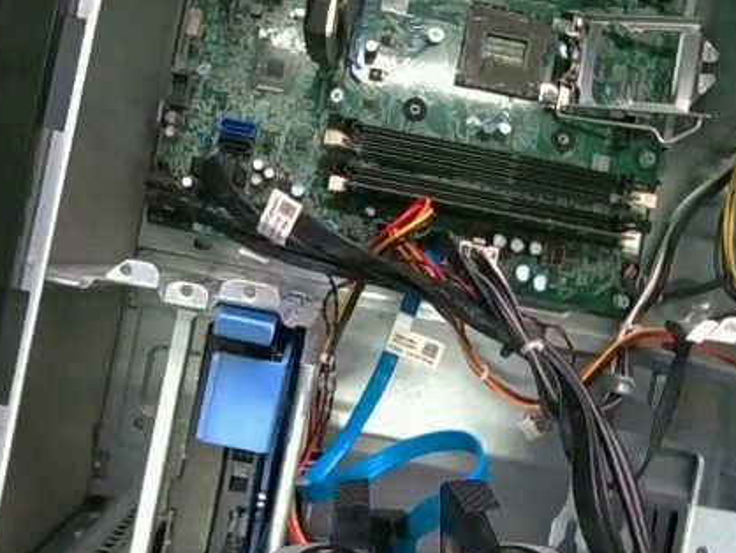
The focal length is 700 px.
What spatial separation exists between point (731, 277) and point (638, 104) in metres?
0.091

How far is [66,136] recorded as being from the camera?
0.190 metres

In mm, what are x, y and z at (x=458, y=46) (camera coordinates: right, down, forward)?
(45, -114, 343)

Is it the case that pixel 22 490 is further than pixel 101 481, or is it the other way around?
pixel 101 481

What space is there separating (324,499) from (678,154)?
247 mm

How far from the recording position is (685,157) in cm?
35.7

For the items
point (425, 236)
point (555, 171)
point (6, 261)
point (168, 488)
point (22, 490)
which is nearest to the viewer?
point (6, 261)

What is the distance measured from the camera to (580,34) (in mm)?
340

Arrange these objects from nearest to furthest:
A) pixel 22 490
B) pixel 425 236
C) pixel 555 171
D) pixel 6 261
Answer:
1. pixel 6 261
2. pixel 22 490
3. pixel 425 236
4. pixel 555 171

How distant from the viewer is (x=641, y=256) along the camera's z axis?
1.150 feet

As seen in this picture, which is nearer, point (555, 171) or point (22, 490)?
point (22, 490)

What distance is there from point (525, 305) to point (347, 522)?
0.229 m

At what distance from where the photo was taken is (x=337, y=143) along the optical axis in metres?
0.323

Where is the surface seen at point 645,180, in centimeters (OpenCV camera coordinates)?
(13.7, -4.8, 34.4)

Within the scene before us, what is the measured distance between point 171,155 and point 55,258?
12.2 centimetres

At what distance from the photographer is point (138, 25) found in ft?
0.886

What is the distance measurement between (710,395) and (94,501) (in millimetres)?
284

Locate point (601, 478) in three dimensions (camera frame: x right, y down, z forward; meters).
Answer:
(0.083, 0.072, 0.253)

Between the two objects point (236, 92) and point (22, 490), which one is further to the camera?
point (236, 92)

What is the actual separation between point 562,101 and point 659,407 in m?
0.153

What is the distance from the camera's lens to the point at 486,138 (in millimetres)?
344

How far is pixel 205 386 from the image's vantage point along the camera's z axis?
0.206m

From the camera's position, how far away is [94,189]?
25.7 centimetres
